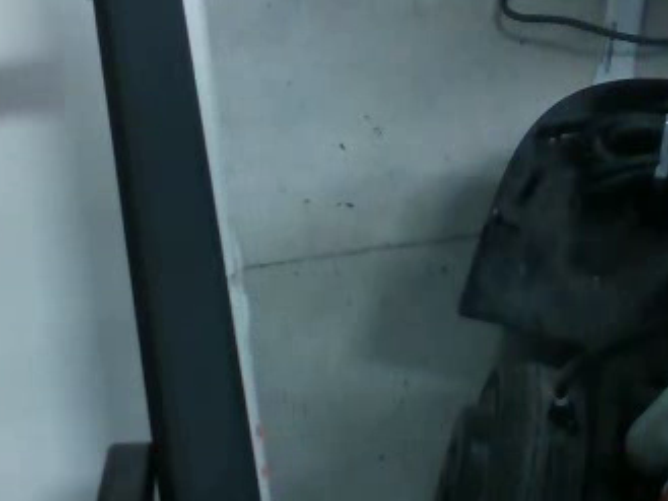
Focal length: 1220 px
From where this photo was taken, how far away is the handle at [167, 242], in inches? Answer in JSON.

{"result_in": 7}

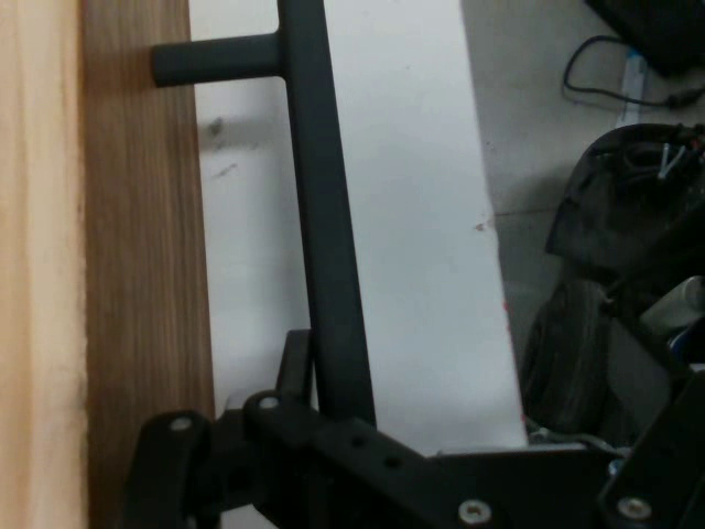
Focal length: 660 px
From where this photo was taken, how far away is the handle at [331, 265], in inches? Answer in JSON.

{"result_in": 7}

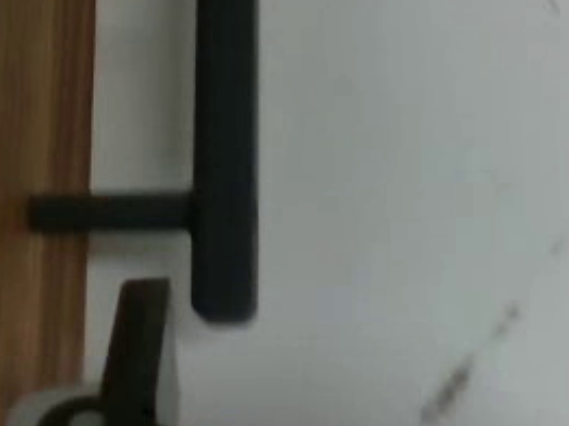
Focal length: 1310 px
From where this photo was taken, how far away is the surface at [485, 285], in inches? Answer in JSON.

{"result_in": 14}

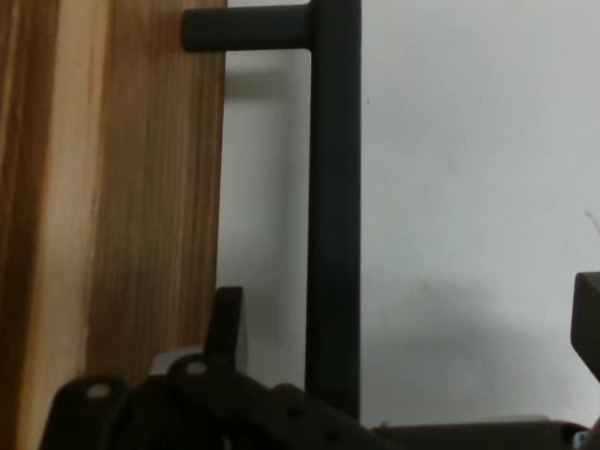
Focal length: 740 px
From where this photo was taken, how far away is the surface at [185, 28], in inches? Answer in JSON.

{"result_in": 8}

